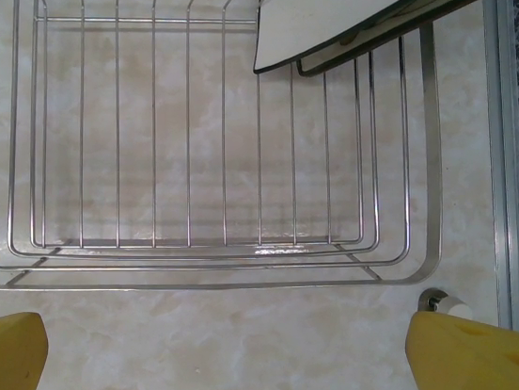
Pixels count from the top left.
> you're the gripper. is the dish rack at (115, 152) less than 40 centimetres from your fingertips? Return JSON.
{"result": true}
